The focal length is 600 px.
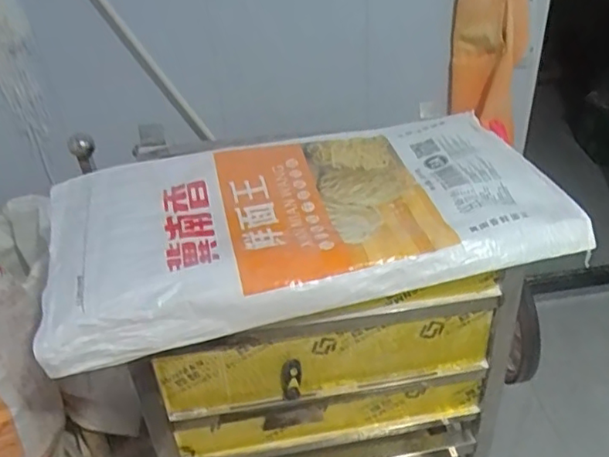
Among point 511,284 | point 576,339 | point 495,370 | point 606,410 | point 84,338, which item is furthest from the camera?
point 576,339

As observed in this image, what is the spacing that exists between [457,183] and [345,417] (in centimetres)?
51.7

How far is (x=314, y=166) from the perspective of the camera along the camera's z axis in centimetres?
114.8

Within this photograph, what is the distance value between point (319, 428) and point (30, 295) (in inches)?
27.15

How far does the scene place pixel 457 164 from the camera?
111.0cm

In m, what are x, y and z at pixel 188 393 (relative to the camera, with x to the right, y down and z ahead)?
(-0.202, 0.293, 1.094)

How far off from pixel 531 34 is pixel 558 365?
3.451 feet

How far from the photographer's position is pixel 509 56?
5.101 feet

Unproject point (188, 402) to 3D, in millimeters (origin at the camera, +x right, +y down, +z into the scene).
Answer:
(-206, 313, 1108)

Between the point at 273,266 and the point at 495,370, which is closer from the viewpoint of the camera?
the point at 273,266

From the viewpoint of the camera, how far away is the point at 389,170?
1.133m

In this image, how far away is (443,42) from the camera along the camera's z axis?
191.6 cm

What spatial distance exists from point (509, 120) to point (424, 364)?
0.794m

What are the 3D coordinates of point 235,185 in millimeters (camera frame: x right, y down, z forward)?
(-123, -78, 1122)

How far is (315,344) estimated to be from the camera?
106.3 cm

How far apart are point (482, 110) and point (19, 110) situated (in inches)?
47.98

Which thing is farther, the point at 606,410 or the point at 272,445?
the point at 606,410

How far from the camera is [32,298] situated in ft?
4.470

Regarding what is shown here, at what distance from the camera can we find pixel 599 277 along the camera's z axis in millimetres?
2246

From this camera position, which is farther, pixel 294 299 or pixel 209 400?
pixel 209 400

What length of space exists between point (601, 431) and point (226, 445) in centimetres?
118.1

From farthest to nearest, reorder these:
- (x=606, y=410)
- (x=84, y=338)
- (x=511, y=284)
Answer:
(x=606, y=410)
(x=511, y=284)
(x=84, y=338)

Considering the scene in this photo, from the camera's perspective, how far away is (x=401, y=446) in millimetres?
1341
